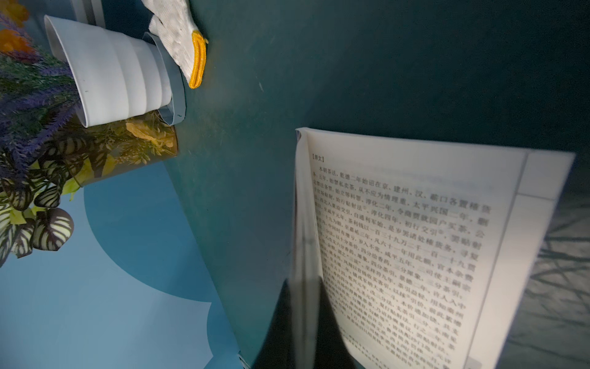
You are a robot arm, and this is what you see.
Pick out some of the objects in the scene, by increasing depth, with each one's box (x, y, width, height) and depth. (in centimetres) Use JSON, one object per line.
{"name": "white glove", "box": [142, 0, 65, 89], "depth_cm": 25.8}
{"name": "white flower pot", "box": [45, 15, 127, 112], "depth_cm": 27.3}

